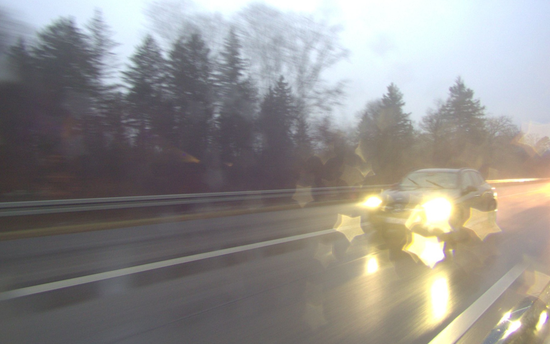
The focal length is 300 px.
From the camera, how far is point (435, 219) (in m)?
6.41

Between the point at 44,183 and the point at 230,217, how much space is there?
1011 inches

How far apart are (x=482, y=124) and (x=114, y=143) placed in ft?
272

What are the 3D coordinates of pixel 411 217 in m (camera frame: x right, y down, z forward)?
(2.98, 0.95, 6.69)

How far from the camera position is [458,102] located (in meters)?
78.1

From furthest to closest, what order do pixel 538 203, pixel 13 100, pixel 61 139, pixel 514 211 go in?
pixel 61 139 → pixel 13 100 → pixel 538 203 → pixel 514 211

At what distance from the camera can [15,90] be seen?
15.5m

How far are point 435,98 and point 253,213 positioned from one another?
61.8 metres

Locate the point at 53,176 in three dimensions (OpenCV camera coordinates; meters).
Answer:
(-19.90, 0.41, 26.72)

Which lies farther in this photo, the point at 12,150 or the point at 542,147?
the point at 542,147

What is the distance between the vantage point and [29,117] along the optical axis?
58.7ft

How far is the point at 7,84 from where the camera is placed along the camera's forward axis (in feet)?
52.9

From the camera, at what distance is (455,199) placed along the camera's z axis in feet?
21.1

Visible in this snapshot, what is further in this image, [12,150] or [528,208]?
[12,150]

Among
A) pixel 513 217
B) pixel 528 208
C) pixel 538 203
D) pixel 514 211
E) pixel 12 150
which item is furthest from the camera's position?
pixel 12 150

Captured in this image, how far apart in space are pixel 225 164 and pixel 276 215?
22191mm

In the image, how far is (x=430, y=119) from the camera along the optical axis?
59.5m

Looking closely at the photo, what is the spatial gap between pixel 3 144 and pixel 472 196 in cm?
2289

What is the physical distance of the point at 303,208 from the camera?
40.2 ft

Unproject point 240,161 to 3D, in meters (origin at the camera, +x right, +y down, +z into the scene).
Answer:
(-3.85, -1.10, 34.20)

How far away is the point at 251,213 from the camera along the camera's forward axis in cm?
1077

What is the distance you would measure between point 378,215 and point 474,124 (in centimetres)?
8564

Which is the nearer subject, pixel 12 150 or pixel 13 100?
pixel 13 100
